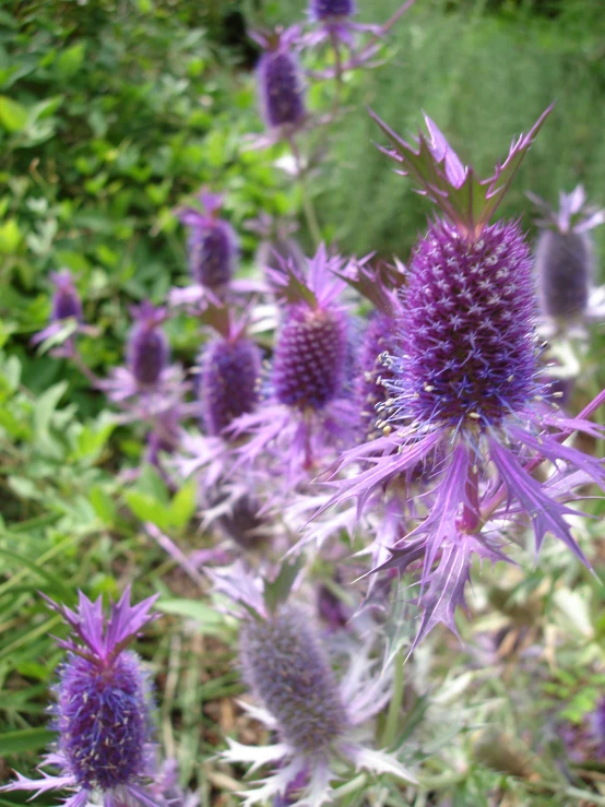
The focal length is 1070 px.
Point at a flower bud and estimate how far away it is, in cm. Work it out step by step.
Pixel: (293, 679)
Edge pixels: (263, 619), (325, 750)
Span in pixels = sqrt((325 - 263)**2 + (750 - 619)**2) = 145 px
Actual span ~ 3.3 cm
Distance from the camera = focal length * actual span / span in pixels = 1070 * 3.3 / 145 = 24.4 cm
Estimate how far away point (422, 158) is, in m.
0.177
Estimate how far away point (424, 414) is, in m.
0.201
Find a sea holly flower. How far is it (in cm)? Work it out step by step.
Pixel: (303, 375)
Edge pixels: (287, 482), (322, 246)
Span in pixels = sqrt((322 - 287)**2 + (482 - 246)**2) = 239 px
Actual span ~ 5.7 cm
Distance from the camera = focal length * actual span / span in pixels = 1070 * 5.7 / 239 = 25.5 cm
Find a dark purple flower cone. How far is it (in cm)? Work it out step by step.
Pixel: (467, 328)
Edge pixels: (454, 424), (485, 227)
Span in pixels = sqrt((485 - 454)**2 + (424 - 227)**2) = 199 px
Actual span ~ 3.7 cm
Distance from the camera = focal length * actual span / span in pixels = 1070 * 3.7 / 199 = 19.9 cm
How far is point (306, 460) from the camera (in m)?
0.262
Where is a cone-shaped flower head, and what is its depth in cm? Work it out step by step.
Pixel: (311, 337)
Edge pixels: (305, 408), (320, 248)
Span in pixels = sqrt((320 - 305)**2 + (408 - 248)**2) = 161 px
Actual span ~ 3.8 cm
Distance from the camera = focal length * actual span / span in pixels = 1070 * 3.8 / 161 = 25.3 cm
